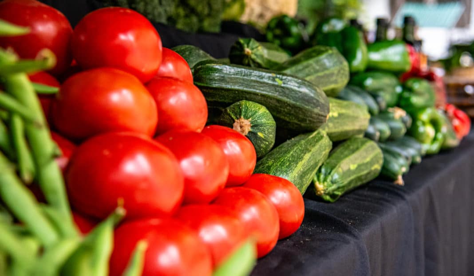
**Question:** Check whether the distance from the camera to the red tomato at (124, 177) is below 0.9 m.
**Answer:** yep

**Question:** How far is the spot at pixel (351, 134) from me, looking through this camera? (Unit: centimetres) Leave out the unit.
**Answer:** 75.6

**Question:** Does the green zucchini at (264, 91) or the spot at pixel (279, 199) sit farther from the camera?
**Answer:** green zucchini at (264, 91)

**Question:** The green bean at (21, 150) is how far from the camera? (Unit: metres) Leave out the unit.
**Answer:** 0.346

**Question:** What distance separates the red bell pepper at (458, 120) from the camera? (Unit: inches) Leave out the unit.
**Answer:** 46.9

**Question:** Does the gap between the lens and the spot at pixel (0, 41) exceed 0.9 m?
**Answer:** nope

